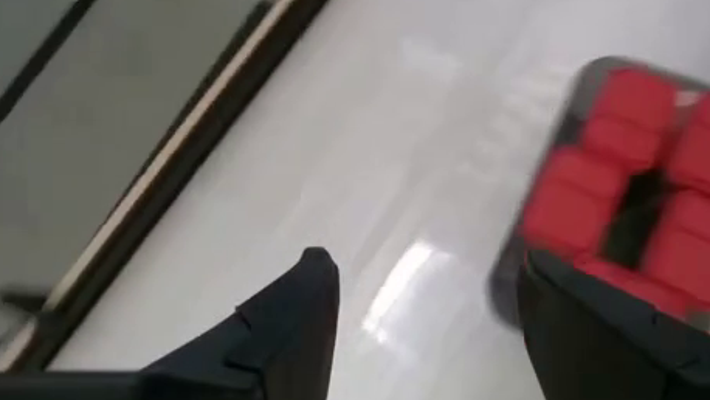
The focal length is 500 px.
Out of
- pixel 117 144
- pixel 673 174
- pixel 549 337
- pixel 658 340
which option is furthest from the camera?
pixel 117 144

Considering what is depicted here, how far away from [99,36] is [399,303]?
1703 mm

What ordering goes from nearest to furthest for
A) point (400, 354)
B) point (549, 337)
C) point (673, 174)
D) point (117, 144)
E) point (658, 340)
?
point (658, 340) < point (549, 337) < point (673, 174) < point (400, 354) < point (117, 144)

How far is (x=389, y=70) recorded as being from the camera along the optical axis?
0.456 meters

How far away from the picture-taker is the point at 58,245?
1530mm

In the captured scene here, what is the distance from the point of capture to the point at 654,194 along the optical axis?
0.318 meters

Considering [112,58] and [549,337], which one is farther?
[112,58]

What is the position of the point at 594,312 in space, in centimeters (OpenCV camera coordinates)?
(3.5, 1.7, 7.3)

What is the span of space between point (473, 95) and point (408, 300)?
0.605 feet

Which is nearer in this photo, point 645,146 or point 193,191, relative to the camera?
point 645,146

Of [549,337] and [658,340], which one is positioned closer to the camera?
[658,340]

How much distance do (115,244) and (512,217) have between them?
34.9 cm

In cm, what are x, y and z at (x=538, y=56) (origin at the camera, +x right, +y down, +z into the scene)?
(16.1, -12.6, 42.9)

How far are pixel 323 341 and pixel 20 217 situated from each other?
181.9cm

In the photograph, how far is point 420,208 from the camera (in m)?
0.418

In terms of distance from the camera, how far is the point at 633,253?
31.3cm

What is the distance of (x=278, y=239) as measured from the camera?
439mm

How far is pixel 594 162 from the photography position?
12.25 inches

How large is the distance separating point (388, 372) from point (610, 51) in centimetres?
32.6

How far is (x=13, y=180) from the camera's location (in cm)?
163.9

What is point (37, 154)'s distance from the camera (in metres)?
1.641

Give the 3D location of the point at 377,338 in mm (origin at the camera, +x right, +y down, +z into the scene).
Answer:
(18, 110, 401)

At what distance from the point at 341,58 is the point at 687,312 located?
0.342 metres
